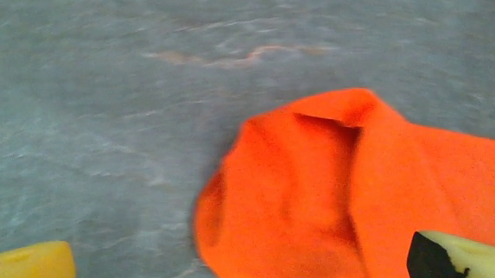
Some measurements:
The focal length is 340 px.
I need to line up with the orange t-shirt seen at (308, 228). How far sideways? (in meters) 0.054m right.
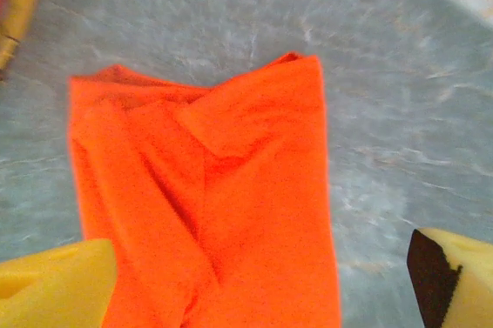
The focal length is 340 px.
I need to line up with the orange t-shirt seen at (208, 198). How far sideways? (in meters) 0.037m left.
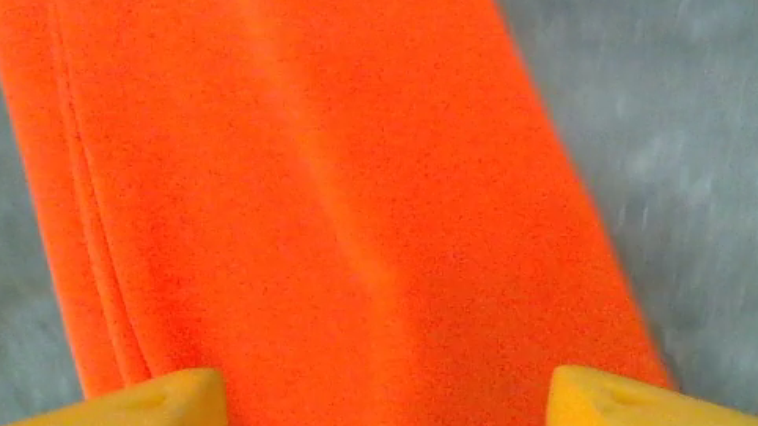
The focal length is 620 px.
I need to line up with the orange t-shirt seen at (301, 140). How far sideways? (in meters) 0.025m left.
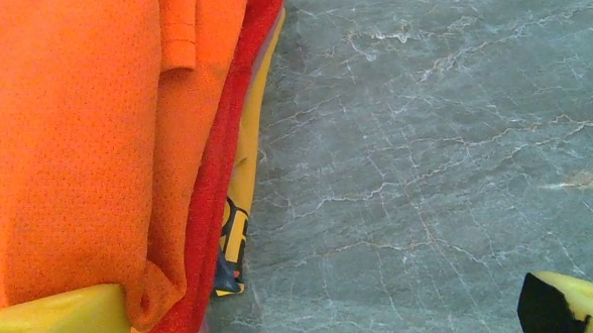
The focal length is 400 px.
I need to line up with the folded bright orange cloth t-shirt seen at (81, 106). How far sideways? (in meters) 0.056m left.
